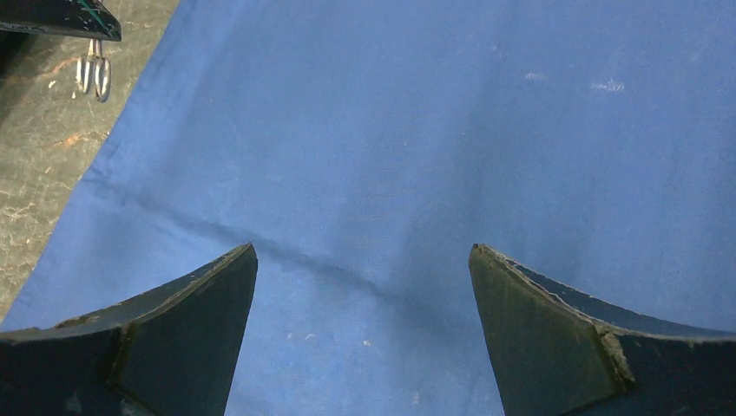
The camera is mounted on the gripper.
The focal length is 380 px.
50 cm — is the spot at pixel (340,390) closer than that to the camera?
yes
How far into the scene is the spot at pixel (391,269), counting from the camera? Tell me briefly.
Around 22.8 cm.
Range to the spot at pixel (368,364)? Tell me briefly.
21.6 cm, roughly.
Depth to the spot at pixel (85,209), please. Tell me briefly.
Close to 32.2 cm.
Need depth of the spot at pixel (60,290) from the camera. Answer in a sentence.
The depth is 30.4 cm.
